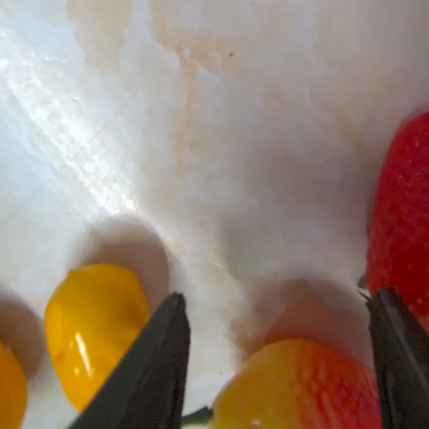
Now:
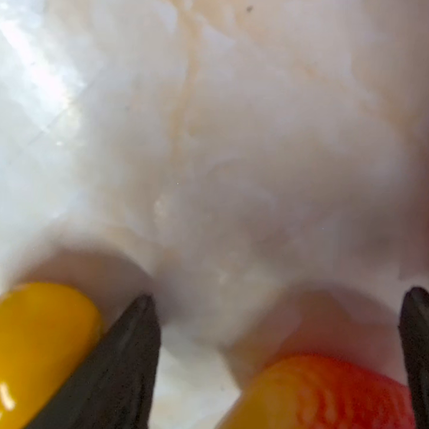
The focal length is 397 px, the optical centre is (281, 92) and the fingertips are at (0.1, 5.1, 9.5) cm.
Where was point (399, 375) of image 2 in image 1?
[367, 362]
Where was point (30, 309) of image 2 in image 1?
[91, 282]
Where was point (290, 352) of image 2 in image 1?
[282, 333]
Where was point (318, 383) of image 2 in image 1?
[306, 362]
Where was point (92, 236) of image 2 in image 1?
[117, 231]
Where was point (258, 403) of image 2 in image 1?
[261, 377]
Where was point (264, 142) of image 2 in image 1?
[246, 154]
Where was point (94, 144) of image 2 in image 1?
[119, 158]
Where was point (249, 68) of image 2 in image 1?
[233, 97]
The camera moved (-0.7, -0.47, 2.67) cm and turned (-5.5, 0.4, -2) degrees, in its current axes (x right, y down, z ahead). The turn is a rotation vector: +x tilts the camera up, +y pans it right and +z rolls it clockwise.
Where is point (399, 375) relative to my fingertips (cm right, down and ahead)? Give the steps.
In image 1: (367, 362)
Lens distortion: small
With the camera's turn undone = (367, 362) rotated by (5.5, -0.4, 2) degrees = (351, 312)
Shift in y = 312 − 375 = -63 px
Pixels from centre = 312 − 92 = 220 px
Depth = (focal length × move down − pixels from centre × move ahead) / shift = (397 × (-0.47) − 220 × 2.67) / (-63) = (-186.59 − 587.4) / (-63) = -773.99 / (-63) = 12.3 cm
Right of the camera ≈ 3.7 cm
Down from the camera ≈ 8.2 cm
From the fingertips = (right, down, depth) − fingertips = (3.7, 8.2, 12.3) − (0.1, 5.1, 9.5) = (3.6, 3.1, 2.8) cm
Is that point where the fingertips would close? no
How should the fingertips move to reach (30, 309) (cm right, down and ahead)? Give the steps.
In image 1: (91, 282)
Lens distortion: small
With the camera's turn undone = (91, 282) rotated by (5.5, -0.4, 2) degrees = (89, 231)
Shift in y = 231 − 309 = -78 px
Pixels from centre = 231 − 92 = 139 px
Depth = (focal length × move down − pixels from centre × move ahead) / shift = (397 × (-0.47) − 139 × 2.67) / (-78) = (-186.59 − 371.13) / (-78) = -557.72 / (-78) = 7.2 cm
Right of the camera ≈ -4.5 cm
Down from the camera ≈ 3.7 cm
From the fingertips = (right, down, depth) − fingertips = (-4.5, 3.7, 7.2) − (0.1, 5.1, 9.5) = (-4.6, -1.4, -2.3) cm
Is that point where the fingertips would close? no
